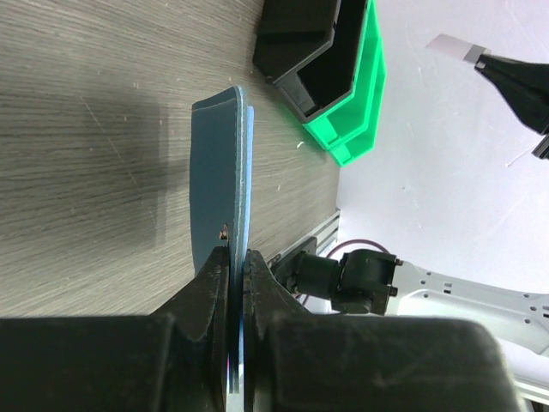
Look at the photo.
How far off is point 25,263 from whoever took this picture? (Unit: cm) Answer in JSON. Answer: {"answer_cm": 17.5}
How far off is the card holder at 220,171 from whoever took this picture? (Unit: cm) Answer in JSON. Answer: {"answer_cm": 13.7}
How far off is point 480,390 from whoever took this picture? (Unit: cm) Answer in JSON. Answer: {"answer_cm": 3.1}
How far off is point 519,36 from whoever took this picture? (Unit: cm) Answer in JSON. Answer: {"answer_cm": 67.6}
How far off is point 86,115 from whoever took this picture? (Unit: cm) Answer in JSON. Answer: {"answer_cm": 19.6}
How far off is point 539,381 from whoever took this picture? (Unit: cm) Answer in JSON. Answer: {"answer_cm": 78.0}
Work out how far point 527,132 is from the camera's viewpoint. (Unit: cm) Answer in JSON. Answer: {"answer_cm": 69.8}
i need the depth for point 459,69
(Unit: cm) Answer in JSON. Answer: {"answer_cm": 71.6}
